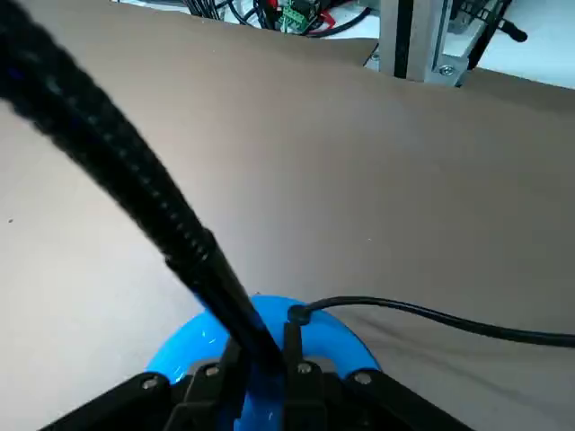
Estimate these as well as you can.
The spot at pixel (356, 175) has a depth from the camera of twenty-five centimetres.
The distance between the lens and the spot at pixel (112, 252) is twenty-five centimetres.
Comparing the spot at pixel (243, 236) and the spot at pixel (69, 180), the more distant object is the spot at pixel (69, 180).
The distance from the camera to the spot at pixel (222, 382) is eleven centimetres.
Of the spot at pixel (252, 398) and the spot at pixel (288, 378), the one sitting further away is the spot at pixel (252, 398).
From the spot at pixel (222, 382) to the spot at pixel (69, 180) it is twenty-eight centimetres.
